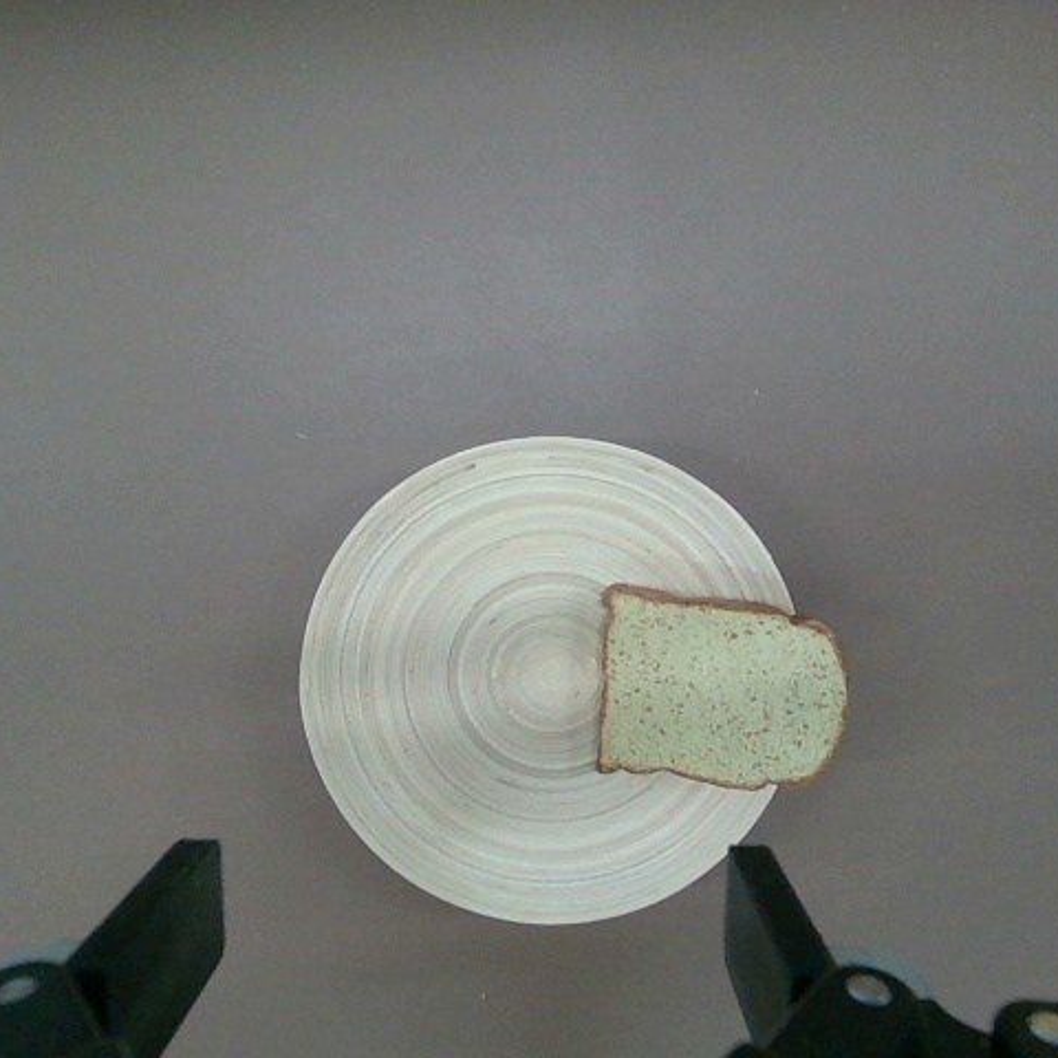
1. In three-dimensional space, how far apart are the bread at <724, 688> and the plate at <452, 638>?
16.7cm.
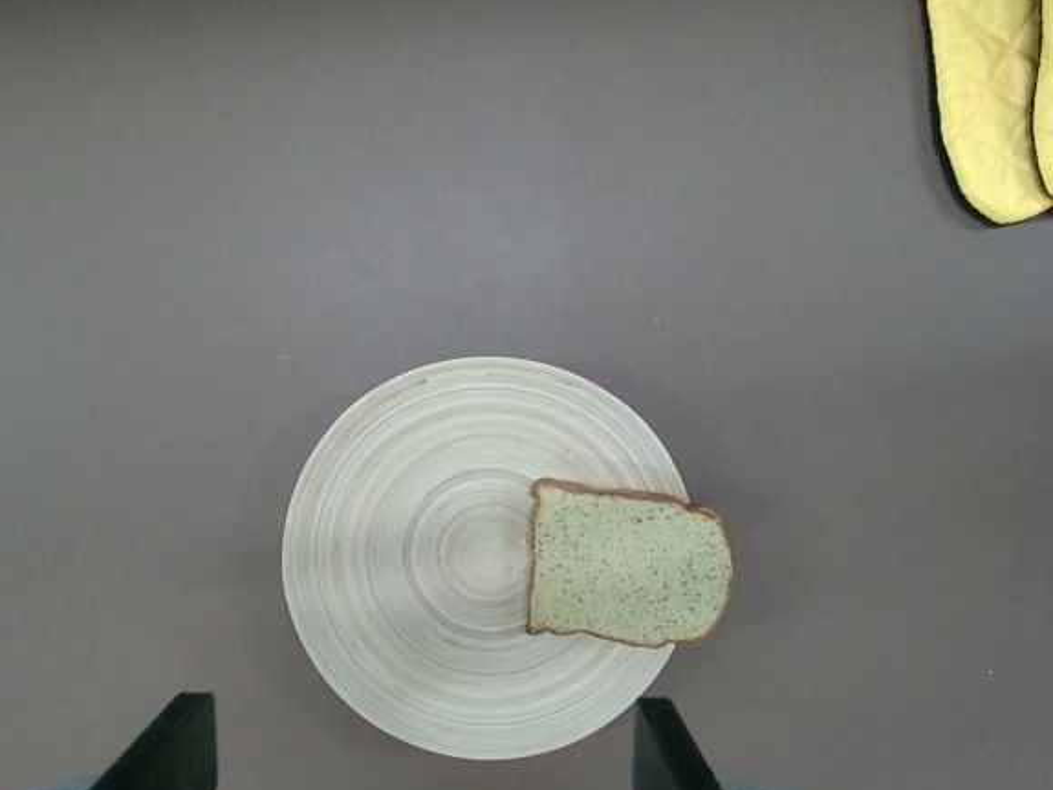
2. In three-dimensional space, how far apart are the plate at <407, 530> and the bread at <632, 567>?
16.8cm.
